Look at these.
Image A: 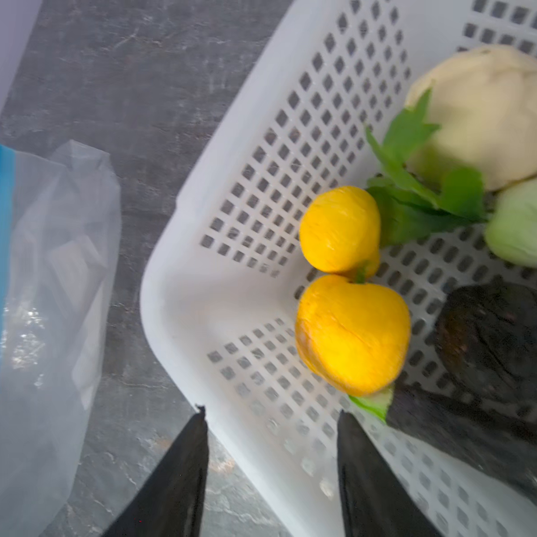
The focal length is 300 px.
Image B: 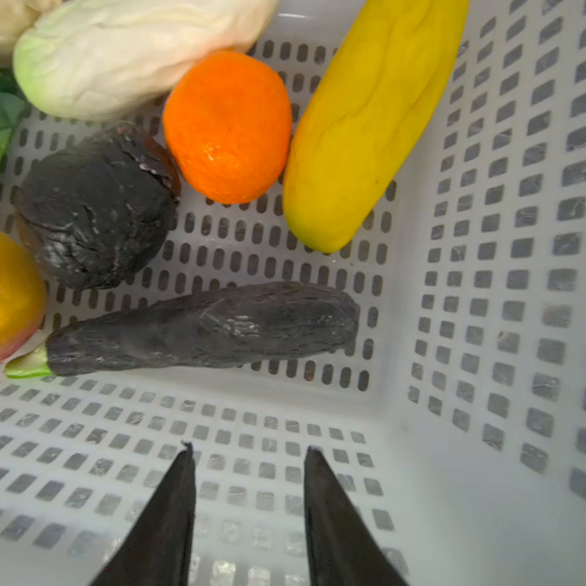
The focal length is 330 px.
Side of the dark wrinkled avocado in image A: right.
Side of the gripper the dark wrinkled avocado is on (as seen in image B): left
